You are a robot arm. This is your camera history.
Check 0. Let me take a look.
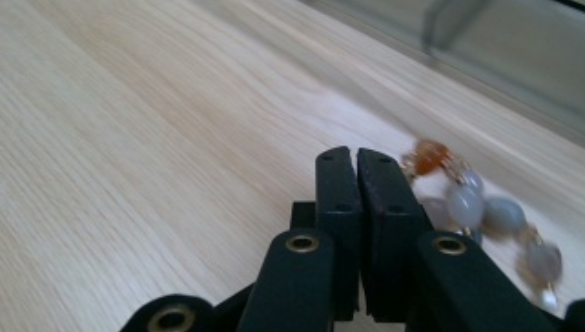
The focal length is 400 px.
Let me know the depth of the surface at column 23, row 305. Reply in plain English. 119mm, roughly.
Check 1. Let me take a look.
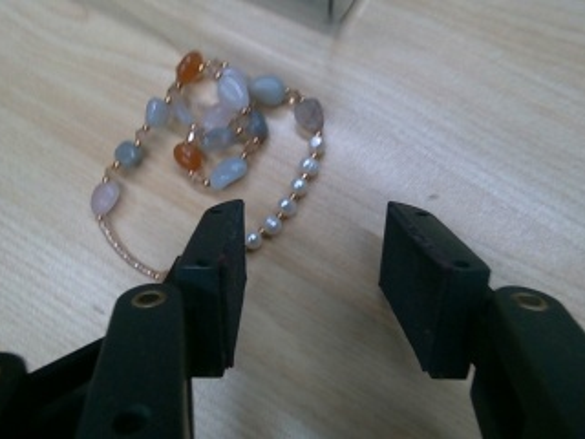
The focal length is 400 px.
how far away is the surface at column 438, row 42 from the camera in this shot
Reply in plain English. The surface at column 438, row 42 sits about 127mm away.
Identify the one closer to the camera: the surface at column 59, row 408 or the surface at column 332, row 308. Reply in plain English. That would be the surface at column 59, row 408.
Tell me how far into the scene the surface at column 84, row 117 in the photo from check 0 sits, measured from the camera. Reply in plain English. It's about 152mm away.
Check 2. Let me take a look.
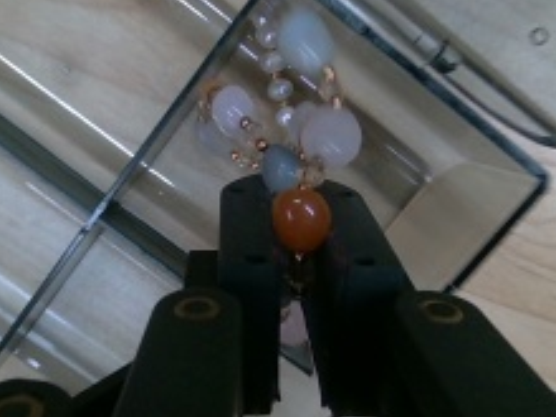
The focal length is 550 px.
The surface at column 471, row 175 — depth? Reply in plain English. Its depth is about 127mm.
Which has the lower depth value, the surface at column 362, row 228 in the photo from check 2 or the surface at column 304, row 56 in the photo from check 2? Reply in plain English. The surface at column 362, row 228 in the photo from check 2 sits closer.
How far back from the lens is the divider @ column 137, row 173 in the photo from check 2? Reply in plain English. The depth is 139mm.
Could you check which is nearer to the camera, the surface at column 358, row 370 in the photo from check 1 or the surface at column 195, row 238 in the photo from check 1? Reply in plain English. The surface at column 195, row 238 in the photo from check 1 is nearer.
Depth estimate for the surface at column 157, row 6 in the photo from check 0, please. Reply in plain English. Around 176mm.
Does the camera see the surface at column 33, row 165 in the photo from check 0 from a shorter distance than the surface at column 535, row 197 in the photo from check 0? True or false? false
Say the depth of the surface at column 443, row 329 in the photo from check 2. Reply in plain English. Depth: 69mm.
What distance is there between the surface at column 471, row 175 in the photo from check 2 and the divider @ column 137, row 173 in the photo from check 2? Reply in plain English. Somewhere around 81mm.
